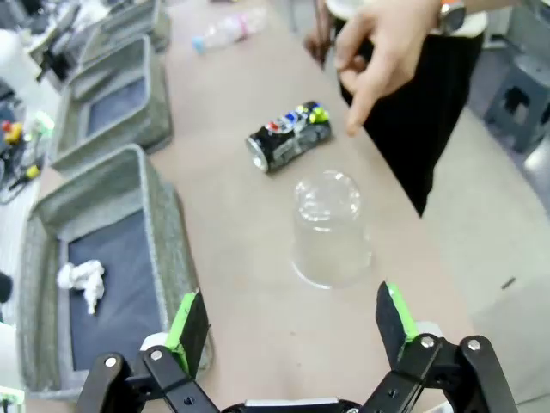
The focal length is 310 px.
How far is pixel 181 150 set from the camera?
46.8 centimetres

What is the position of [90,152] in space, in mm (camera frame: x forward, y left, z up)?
(435, 289, 97)

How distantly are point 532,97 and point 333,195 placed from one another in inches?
67.76

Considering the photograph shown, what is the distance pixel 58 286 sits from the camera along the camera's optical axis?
1.213 feet

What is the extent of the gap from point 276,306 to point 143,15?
944mm

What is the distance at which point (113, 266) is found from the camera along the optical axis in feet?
1.227

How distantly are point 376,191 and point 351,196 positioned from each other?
13.9cm

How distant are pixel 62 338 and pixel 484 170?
1740 mm

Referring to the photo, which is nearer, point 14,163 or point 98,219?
point 98,219

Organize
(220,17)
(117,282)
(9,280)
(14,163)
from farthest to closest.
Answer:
(14,163) → (220,17) → (9,280) → (117,282)

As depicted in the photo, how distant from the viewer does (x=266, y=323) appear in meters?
0.311

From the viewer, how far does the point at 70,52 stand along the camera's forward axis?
1.564 metres

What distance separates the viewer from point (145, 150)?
1.562ft

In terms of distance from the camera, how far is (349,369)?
0.891ft

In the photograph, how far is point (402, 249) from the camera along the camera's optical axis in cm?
32.3

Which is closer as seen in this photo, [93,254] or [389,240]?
[389,240]

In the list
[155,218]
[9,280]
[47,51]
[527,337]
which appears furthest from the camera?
[47,51]

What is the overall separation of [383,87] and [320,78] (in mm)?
261

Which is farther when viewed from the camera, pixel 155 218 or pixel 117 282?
pixel 117 282

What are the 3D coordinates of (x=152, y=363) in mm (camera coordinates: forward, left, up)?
(87, 38, -47)

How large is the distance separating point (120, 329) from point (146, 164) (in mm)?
199

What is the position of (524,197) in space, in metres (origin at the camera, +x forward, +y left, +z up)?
(1.222, -1.266, 0.083)

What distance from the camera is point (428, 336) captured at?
0.092 meters
